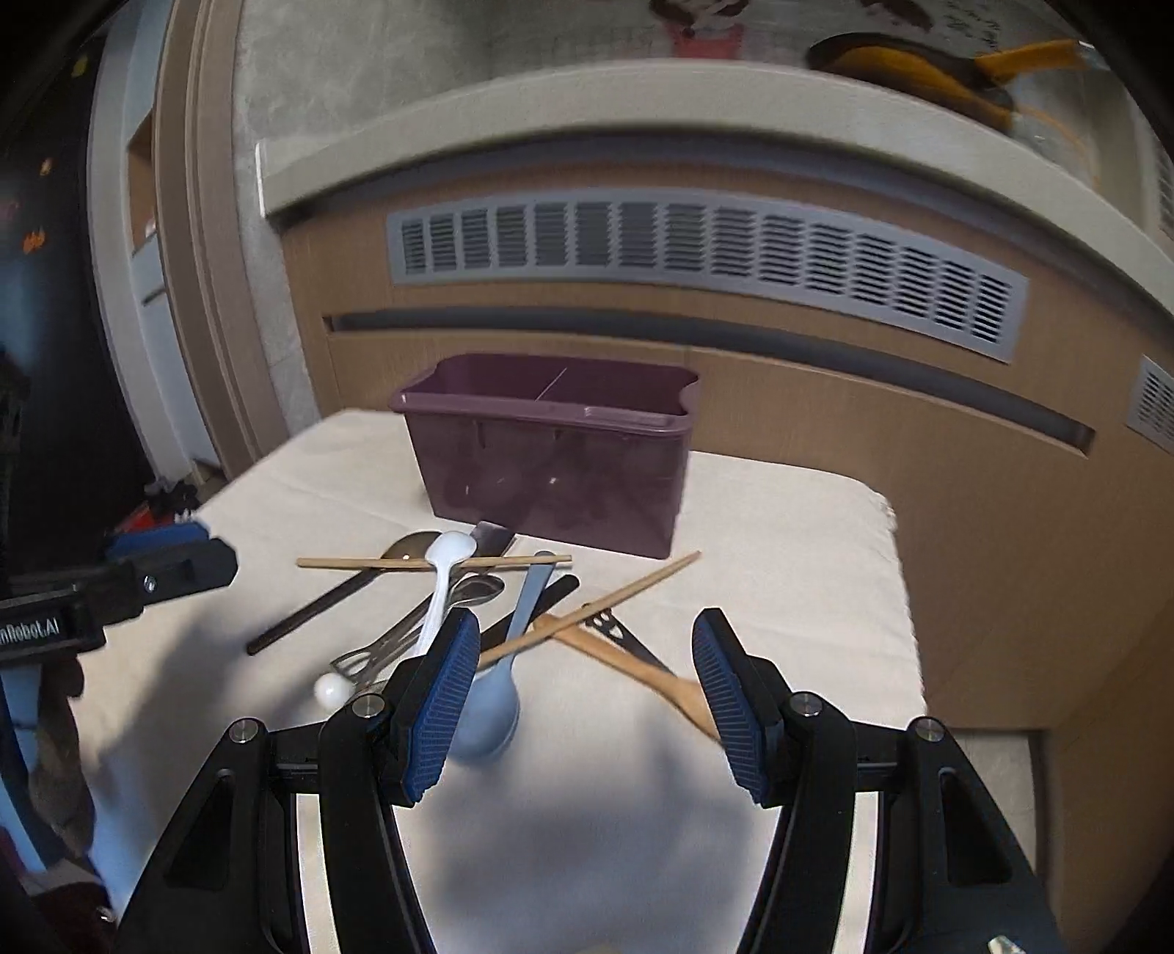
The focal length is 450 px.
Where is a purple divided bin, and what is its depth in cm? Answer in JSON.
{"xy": [551, 456], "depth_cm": 26.2}
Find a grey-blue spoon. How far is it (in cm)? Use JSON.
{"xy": [507, 676], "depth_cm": 21.9}
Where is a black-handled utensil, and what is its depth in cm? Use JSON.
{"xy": [321, 605], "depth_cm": 25.8}
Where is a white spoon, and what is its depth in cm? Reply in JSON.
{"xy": [441, 588], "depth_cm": 26.0}
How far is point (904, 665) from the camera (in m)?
0.202
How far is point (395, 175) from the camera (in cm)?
33.8
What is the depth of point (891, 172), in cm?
20.7
